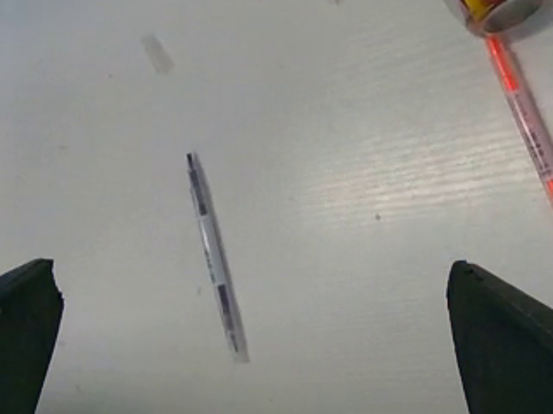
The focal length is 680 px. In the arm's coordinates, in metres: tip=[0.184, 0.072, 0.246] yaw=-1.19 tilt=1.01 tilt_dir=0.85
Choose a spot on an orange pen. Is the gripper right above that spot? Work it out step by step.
Orange pen: pixel (526, 112)
Going straight down, the gripper lands at: (546, 224)
Gap right in the picture ≈ -0.008 m
Gap up in the picture ≈ 0.055 m
Picture right, in the arm's axes = (cos(yaw), sin(yaw)) = (cos(-1.19), sin(-1.19)) = (0.372, -0.928)
Picture up, in the arm's axes = (-sin(yaw), cos(yaw)) = (0.928, 0.372)
Move = gap right × picture right + gap up × picture up = -0.008 × (0.372, -0.928) + 0.055 × (0.928, 0.372) = (0.048, 0.028) m
Target = tip + move = (0.184, 0.072) + (0.048, 0.028) = (0.232, 0.100) m
Distance to move = √(0.048² + 0.028²) = 0.056 m
Lined up (within 0.02 m)? 0.056 ≥ 0.02, so no
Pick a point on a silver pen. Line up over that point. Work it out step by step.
Silver pen: pixel (203, 204)
Going straight down, the gripper lands at: (546, 224)
Gap right in the picture ≈ -0.223 m
Gap up in the picture ≈ 0.005 m
Picture right, in the arm's axes = (cos(yaw), sin(yaw)) = (cos(-1.19), sin(-1.19)) = (0.372, -0.928)
Picture up, in the arm's axes = (-sin(yaw), cos(yaw)) = (0.928, 0.372)
Move = gap right × picture right + gap up × picture up = -0.223 × (0.372, -0.928) + 0.005 × (0.928, 0.372) = (-0.078, 0.209) m
Target = tip + move = (0.184, 0.072) + (-0.078, 0.209) = (0.106, 0.281) m
Distance to move = √((-0.078)² + 0.209²) = 0.223 m
Lined up before the move (within 0.02 m)? 0.223 ≥ 0.02, so no
